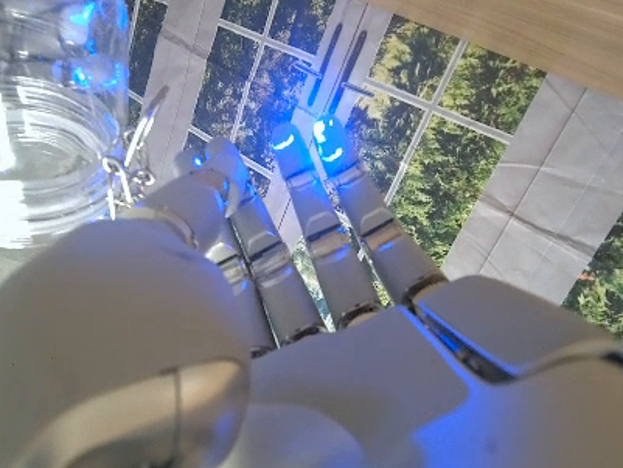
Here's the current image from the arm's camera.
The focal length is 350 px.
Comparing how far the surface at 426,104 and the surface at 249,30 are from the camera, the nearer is the surface at 426,104.
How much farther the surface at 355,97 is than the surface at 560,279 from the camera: 11.1 cm.
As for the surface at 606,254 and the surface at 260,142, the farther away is the surface at 260,142.
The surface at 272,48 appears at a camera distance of 65.4 cm.
